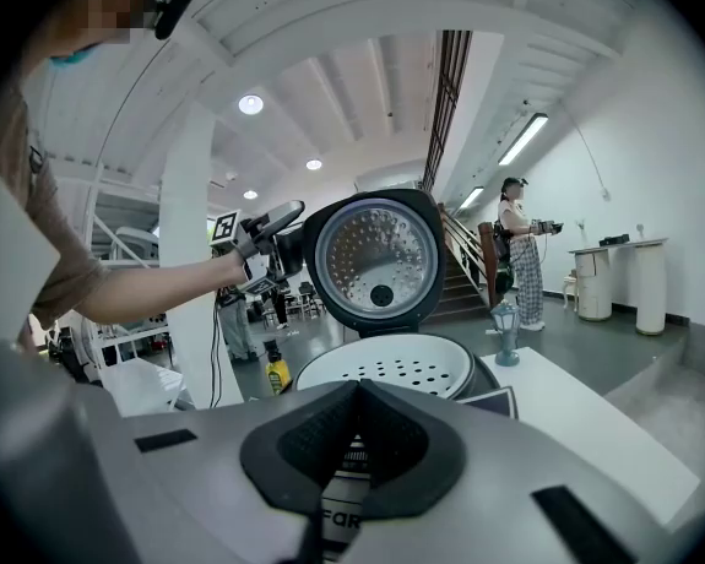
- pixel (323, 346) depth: 8.9 ft.
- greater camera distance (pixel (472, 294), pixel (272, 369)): Pixel (472, 294).
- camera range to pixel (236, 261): 1.0 ft.
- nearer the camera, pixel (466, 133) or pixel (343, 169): Pixel (466, 133).
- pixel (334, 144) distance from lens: 21.1 ft.
